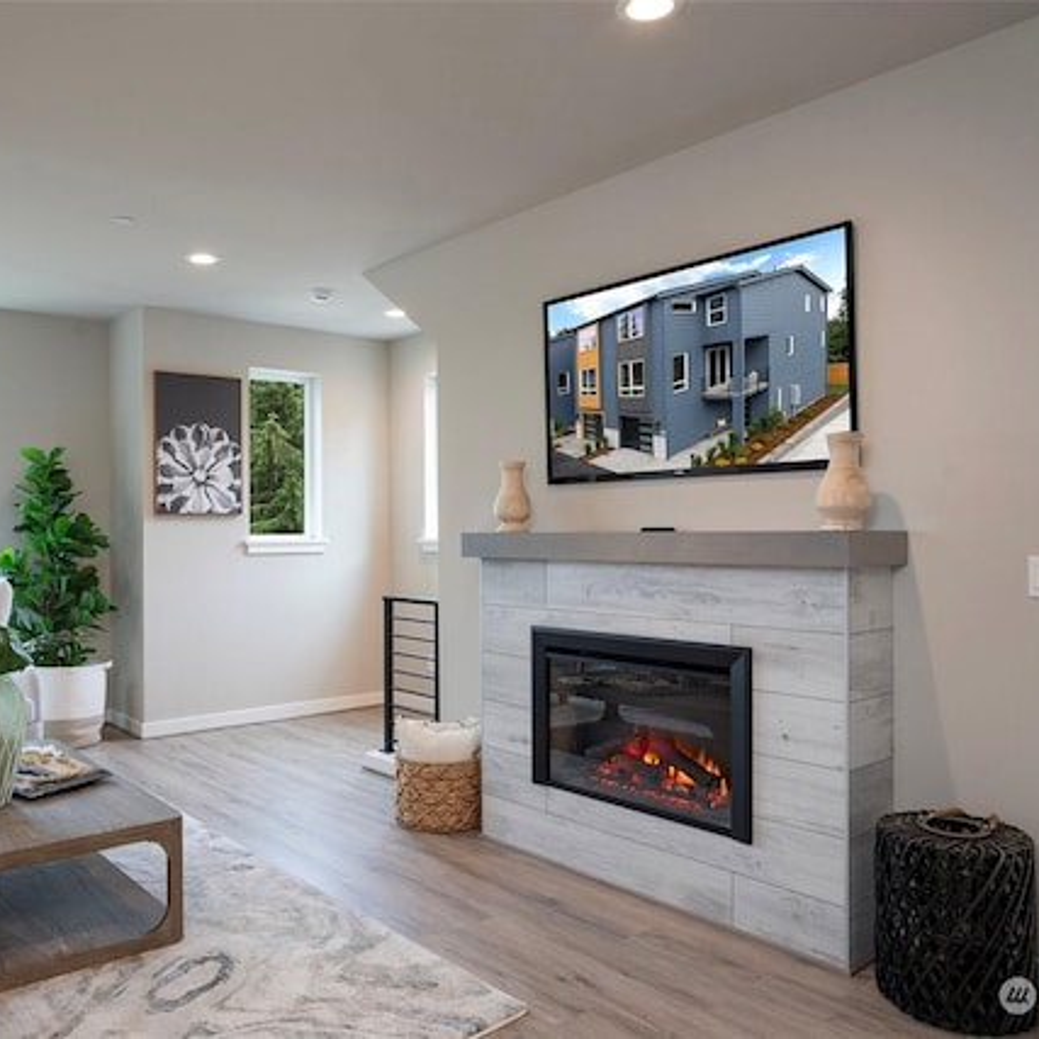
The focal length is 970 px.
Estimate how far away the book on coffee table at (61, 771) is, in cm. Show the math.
Edges: (13, 794), (110, 773)
Actual size ≈ 31.7 cm
Size in the image = √((110 - 13)² + (794 - 773)²) = 99 px
Depth = focal length × actual size / size in the image = 970 × 31.7 / 99 = 310.6 cm
